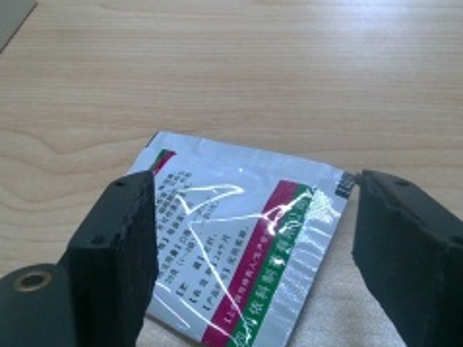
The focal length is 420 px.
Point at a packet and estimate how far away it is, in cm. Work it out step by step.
Position in the image: (250, 202)
Edge pixels: (178, 329), (253, 150)
Size in pixels = sqrt((253 - 178)^2 + (329 - 150)^2) = 194 px
True size: about 6.7 cm
Depth = focal length * true size / size in pixels = 420 * 6.7 / 194 = 14.5 cm
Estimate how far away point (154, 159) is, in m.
0.166
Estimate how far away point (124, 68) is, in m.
0.208
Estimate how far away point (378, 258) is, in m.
0.091
